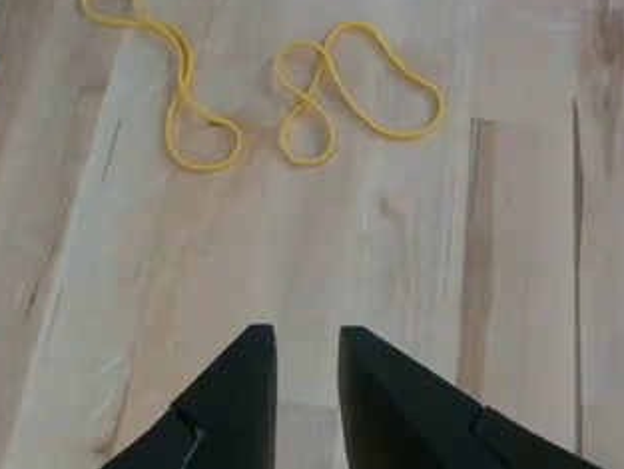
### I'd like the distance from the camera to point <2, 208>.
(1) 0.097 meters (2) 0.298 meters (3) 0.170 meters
(2) 0.298 meters

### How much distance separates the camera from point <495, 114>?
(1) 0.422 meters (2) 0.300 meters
(2) 0.300 meters

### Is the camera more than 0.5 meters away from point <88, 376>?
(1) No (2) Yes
(1) No

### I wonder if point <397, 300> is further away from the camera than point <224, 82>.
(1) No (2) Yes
(1) No

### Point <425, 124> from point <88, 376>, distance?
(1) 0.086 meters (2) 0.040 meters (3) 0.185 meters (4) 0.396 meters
(3) 0.185 meters

